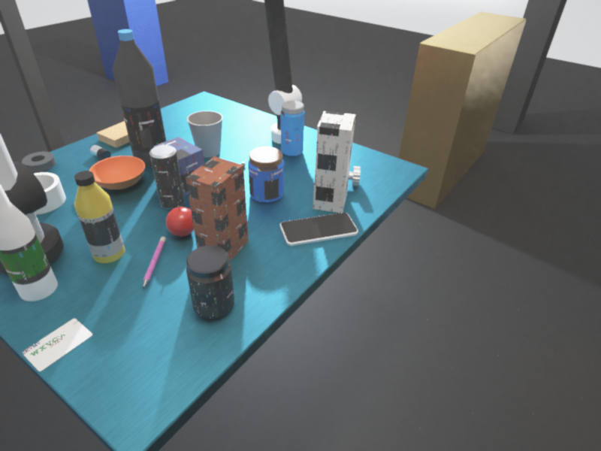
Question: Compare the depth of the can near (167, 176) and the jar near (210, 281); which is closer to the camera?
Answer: That's the jar.

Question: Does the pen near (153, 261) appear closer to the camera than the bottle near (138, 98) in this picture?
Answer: Yes

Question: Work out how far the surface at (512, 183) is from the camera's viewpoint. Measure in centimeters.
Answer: 242.0 centimetres or so.

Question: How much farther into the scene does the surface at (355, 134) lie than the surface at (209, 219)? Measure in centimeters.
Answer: Approximately 208.0 centimetres.

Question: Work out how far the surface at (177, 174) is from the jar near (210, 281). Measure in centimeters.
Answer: 34.3 centimetres

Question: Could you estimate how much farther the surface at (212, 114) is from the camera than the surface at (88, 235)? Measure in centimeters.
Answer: About 36.3 centimetres further away.

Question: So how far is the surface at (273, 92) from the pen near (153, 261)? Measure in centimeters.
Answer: They're about 56.7 centimetres apart.

